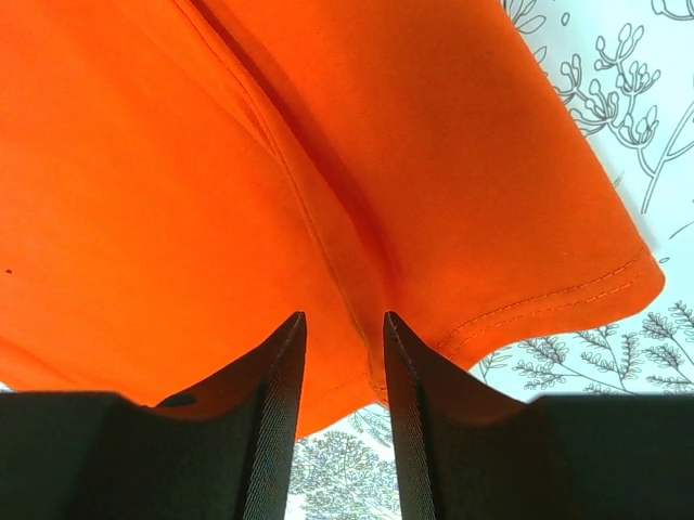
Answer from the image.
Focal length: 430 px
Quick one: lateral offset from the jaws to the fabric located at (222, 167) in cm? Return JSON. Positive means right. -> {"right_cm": -4.6}
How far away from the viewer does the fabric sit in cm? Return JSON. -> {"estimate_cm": 16.1}
